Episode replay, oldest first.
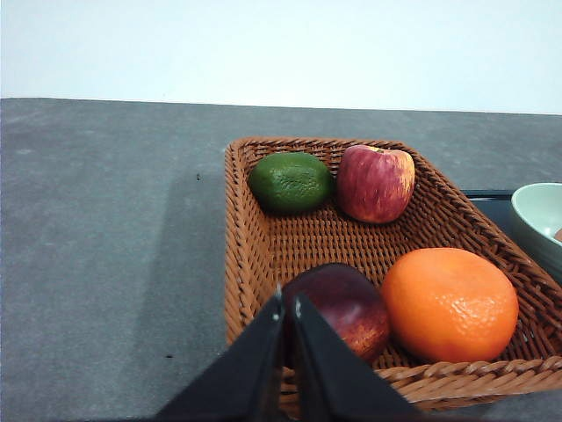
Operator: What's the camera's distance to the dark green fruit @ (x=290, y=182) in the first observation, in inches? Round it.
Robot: 14
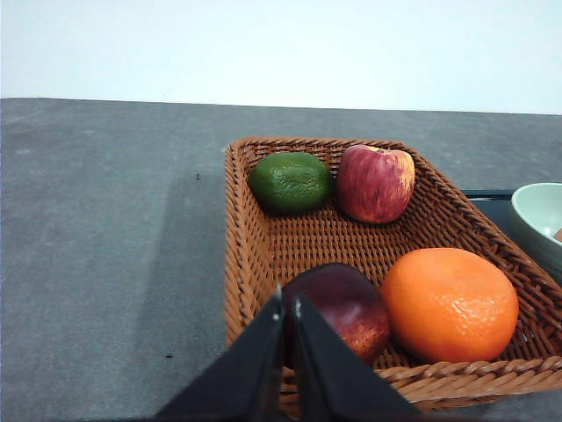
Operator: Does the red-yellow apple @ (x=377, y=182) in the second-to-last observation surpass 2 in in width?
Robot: Yep
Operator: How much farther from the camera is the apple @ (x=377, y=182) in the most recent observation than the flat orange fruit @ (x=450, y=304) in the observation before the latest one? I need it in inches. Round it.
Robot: 5
